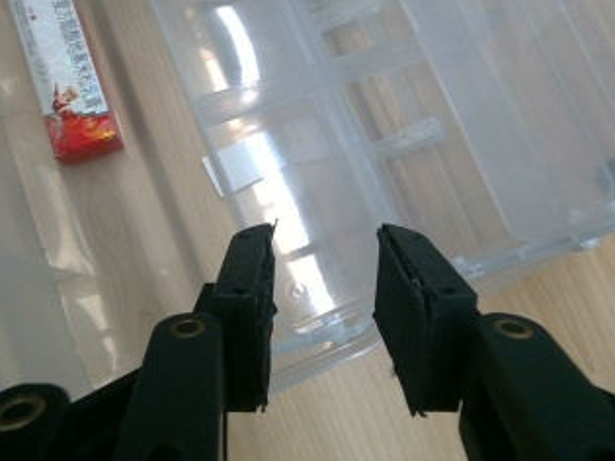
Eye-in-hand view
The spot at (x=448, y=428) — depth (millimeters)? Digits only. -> 293
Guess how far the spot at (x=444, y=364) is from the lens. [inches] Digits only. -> 3.1
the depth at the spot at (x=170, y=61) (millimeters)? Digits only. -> 306
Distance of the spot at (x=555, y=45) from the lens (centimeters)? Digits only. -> 36.7
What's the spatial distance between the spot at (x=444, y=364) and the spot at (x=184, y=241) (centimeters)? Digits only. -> 23.5
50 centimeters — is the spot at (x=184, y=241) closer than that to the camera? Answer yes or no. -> yes
